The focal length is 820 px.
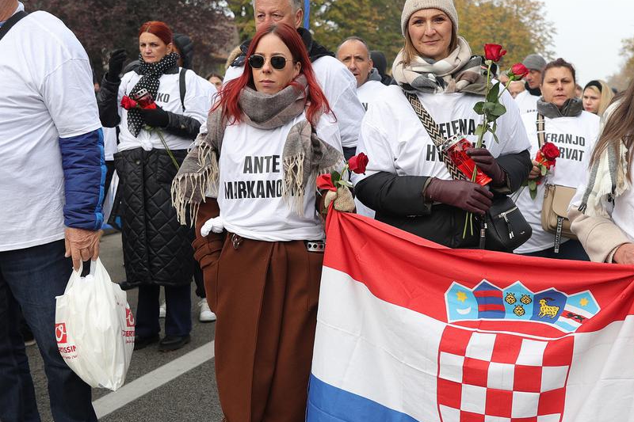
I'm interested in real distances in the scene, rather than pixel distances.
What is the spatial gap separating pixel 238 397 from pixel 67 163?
1275mm

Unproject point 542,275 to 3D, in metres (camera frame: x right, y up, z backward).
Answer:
(0.80, -0.23, -2.84)

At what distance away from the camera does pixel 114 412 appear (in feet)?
16.2

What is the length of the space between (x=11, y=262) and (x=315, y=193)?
1.39 meters

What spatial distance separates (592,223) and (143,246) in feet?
13.5

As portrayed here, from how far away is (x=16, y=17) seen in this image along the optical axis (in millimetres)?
3852

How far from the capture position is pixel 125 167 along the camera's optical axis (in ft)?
21.4

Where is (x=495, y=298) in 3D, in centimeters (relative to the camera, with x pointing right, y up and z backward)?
(65, -32, -293)

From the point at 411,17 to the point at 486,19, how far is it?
5653 centimetres

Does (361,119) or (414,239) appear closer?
(414,239)

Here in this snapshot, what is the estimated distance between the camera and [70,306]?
3631 mm

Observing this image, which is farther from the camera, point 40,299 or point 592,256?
point 40,299

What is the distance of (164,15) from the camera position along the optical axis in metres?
26.8

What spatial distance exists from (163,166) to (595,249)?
4.15m

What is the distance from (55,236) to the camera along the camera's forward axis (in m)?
3.81

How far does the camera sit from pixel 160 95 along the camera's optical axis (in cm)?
653

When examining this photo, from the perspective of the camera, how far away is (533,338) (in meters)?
2.82

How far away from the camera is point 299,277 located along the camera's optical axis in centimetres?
352

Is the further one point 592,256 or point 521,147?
point 521,147

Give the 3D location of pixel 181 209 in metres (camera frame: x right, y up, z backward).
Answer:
(-0.62, 0.01, -3.90)

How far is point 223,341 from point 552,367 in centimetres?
145
